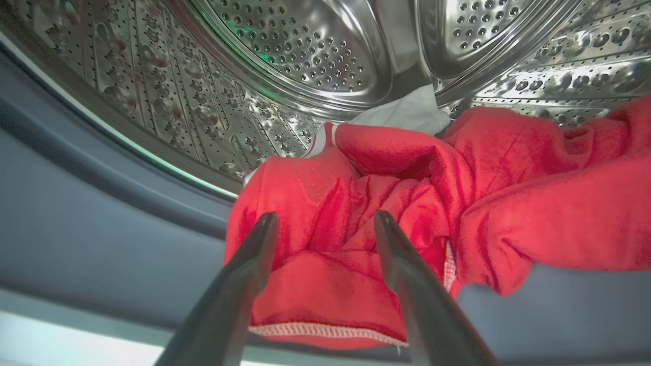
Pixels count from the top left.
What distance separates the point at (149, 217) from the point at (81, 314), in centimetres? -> 5.6 cm
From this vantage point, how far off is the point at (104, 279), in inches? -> 4.3 in
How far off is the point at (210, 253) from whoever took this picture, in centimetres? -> 14.9 cm
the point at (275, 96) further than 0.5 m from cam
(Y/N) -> N
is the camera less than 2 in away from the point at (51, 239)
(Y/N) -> N
